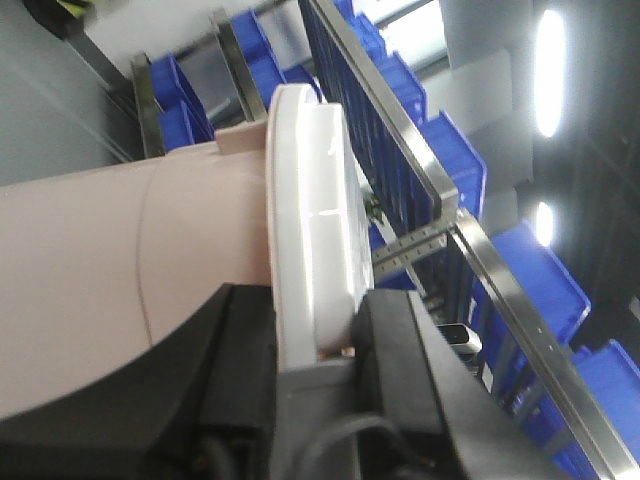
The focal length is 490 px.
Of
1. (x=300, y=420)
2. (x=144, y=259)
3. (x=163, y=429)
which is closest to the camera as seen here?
(x=163, y=429)

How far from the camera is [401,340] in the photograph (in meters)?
0.095

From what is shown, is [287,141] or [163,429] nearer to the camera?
[163,429]

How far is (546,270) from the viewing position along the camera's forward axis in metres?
1.266

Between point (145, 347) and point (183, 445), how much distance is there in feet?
0.207

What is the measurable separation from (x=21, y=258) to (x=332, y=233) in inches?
3.44

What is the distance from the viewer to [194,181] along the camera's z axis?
5.45 inches

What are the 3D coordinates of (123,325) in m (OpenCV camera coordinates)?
(-0.047, 0.027, 0.126)

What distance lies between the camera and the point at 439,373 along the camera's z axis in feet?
0.282

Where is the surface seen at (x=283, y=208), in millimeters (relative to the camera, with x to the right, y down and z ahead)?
(-6, -2, 110)

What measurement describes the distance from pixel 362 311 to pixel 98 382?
5.3 cm

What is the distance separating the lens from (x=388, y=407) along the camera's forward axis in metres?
0.079

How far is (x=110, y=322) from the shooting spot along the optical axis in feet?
0.409

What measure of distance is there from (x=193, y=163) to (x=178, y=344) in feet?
0.244

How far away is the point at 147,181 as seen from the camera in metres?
0.146

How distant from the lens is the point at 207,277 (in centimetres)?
12.1

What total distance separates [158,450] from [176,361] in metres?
0.023

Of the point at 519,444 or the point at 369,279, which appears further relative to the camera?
the point at 369,279

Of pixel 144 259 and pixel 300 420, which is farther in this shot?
pixel 144 259

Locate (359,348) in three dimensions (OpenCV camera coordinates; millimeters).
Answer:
(10, 26, 100)

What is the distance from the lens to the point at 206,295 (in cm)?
12.3

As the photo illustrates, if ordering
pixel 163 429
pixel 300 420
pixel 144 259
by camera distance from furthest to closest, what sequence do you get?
pixel 144 259 > pixel 300 420 > pixel 163 429
